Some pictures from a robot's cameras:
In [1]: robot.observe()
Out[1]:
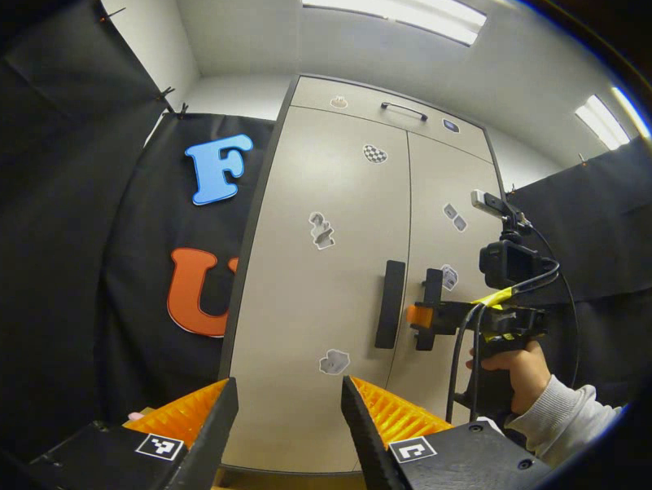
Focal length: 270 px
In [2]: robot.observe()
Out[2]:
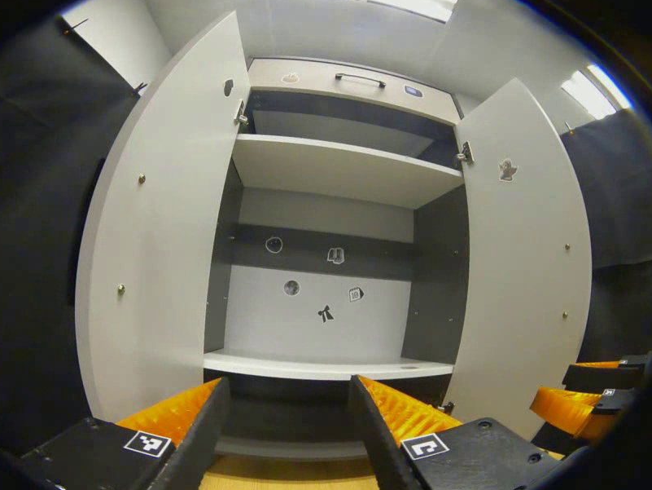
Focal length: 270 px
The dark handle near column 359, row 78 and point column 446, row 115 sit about 21.5 centimetres from each other.
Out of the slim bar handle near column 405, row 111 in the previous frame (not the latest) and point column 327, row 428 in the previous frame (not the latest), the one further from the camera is the slim bar handle near column 405, row 111 in the previous frame (not the latest).
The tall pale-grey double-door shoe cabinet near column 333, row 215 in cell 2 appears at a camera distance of 68.6 centimetres.
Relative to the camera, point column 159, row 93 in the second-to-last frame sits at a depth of 68.6 centimetres.
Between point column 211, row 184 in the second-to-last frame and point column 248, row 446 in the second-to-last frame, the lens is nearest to point column 248, row 446 in the second-to-last frame.
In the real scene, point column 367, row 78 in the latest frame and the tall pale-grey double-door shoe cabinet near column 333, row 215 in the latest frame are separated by 40.6 centimetres, point to point.
